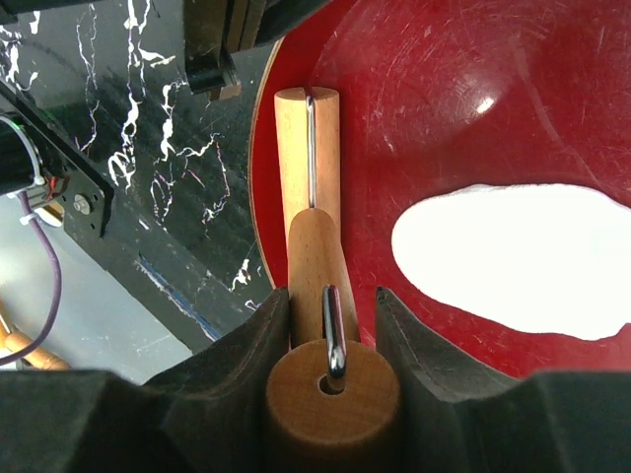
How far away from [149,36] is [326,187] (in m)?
0.159

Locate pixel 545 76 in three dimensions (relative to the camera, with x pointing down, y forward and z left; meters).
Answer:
(-0.062, 0.159, -0.089)

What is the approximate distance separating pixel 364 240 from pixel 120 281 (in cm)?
30.1

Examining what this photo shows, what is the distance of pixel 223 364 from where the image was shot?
0.077 m

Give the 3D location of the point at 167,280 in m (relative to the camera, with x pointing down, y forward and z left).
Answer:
(0.040, 0.395, 0.134)

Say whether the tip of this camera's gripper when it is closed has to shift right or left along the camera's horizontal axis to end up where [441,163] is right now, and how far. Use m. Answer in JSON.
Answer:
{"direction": "right", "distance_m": 0.058}

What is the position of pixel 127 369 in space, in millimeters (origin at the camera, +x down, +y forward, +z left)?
(167, 547, 235)

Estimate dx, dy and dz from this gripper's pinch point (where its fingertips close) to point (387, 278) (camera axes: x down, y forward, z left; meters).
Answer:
(0.005, 0.097, -0.041)

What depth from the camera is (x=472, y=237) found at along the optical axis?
204mm

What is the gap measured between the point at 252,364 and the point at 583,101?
0.510ft

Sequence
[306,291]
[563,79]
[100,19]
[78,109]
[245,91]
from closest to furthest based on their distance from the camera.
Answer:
1. [306,291]
2. [563,79]
3. [245,91]
4. [100,19]
5. [78,109]

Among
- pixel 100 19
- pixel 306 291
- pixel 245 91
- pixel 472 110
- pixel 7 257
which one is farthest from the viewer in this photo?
pixel 7 257

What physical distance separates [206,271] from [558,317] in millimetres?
257

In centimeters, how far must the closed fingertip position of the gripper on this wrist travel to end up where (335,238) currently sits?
2.6

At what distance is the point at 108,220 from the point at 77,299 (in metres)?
0.183

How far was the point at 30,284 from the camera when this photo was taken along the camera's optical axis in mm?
600

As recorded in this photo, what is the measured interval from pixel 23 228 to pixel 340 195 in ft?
1.527

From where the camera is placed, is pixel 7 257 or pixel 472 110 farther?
pixel 7 257

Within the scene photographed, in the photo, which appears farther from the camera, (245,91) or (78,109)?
(78,109)

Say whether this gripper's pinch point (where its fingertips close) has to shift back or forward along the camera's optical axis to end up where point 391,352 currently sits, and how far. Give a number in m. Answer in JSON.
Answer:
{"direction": "back", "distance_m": 0.056}

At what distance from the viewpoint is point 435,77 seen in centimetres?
18.3

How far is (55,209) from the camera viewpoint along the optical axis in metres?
0.441

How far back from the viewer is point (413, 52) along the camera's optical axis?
0.183 m

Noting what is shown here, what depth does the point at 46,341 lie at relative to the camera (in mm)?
681

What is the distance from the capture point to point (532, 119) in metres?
0.168

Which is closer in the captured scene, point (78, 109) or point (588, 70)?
point (588, 70)

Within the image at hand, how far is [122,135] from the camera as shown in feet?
1.080
